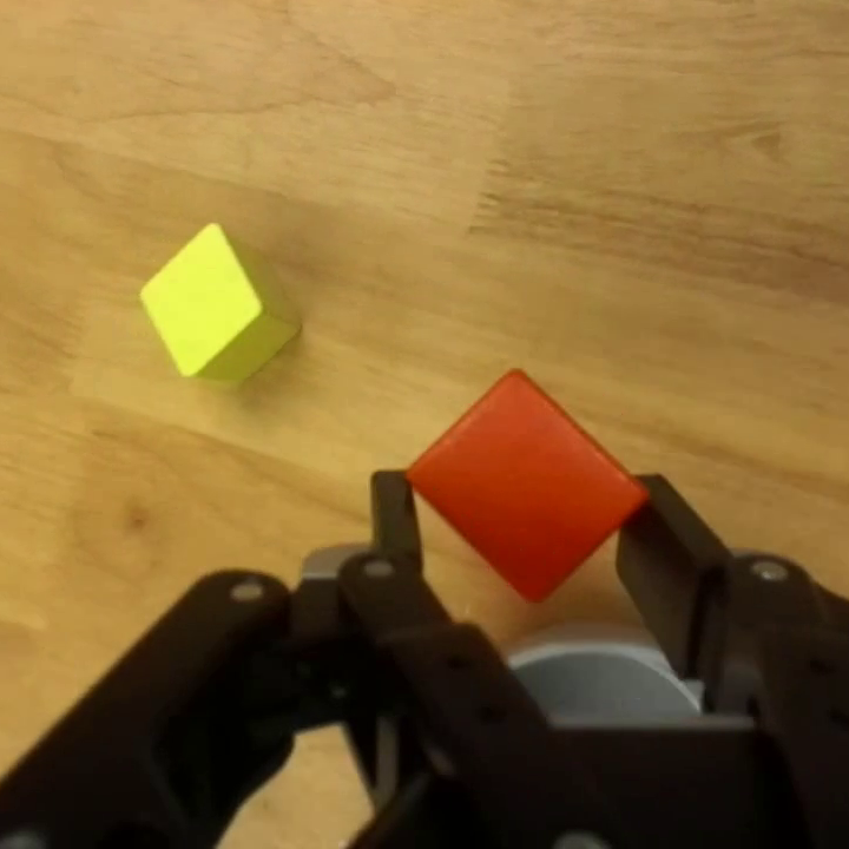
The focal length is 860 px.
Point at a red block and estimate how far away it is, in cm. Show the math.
Pixel: (517, 475)
Edges: (461, 420), (592, 551)
Size in the image = √((592 − 461)² + (551 − 420)²) = 185 px
Physical size ≈ 3.2 cm
Depth = focal length × physical size / size in the image = 860 × 3.2 / 185 = 14.9 cm
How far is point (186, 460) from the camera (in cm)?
26.5
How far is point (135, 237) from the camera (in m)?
0.27
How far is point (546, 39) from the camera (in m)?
0.24
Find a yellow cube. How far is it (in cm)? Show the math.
Pixel: (223, 316)
Edges: (168, 263), (259, 367)
Size in the image = √((259 − 168)² + (367 − 263)²) = 138 px
Physical size ≈ 3.9 cm
Depth = focal length × physical size / size in the image = 860 × 3.9 / 138 = 24.3 cm
